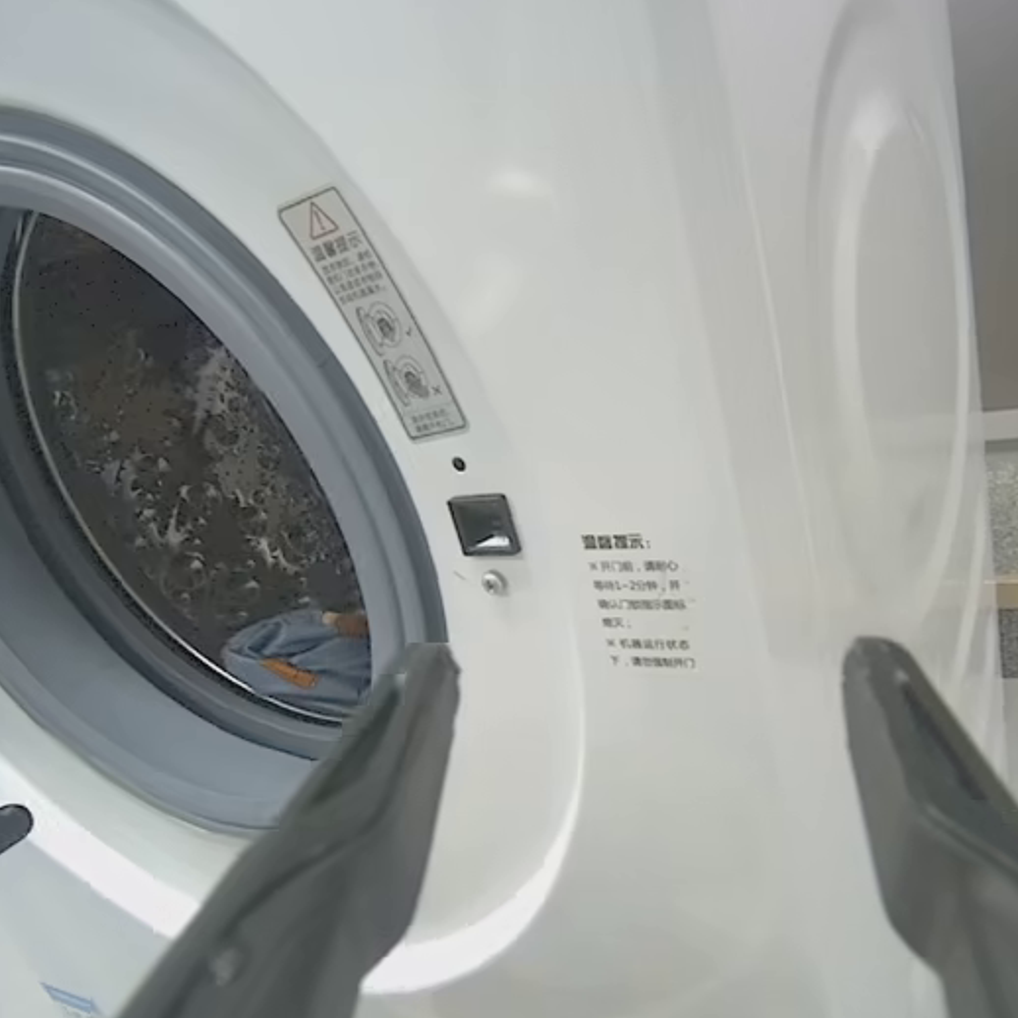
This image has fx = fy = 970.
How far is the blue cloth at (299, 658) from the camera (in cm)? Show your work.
Physical size ≈ 5.3 cm
Edges: (278, 702), (321, 616)
Size in pixels = √((321 - 278)² + (702 - 616)²) = 96 px
Depth = focal length · physical size / size in pixels = 970 · 5.3 / 96 = 53.6 cm
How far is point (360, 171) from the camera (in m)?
0.271
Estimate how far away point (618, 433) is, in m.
0.277
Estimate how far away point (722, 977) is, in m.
0.364
